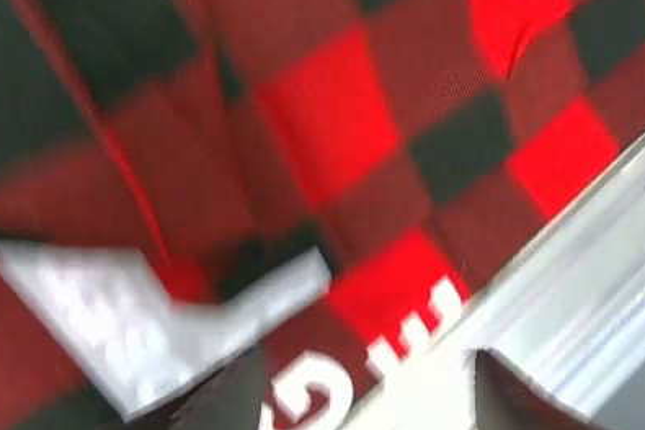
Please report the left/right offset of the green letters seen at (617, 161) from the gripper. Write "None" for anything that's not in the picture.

None

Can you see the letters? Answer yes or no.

Yes

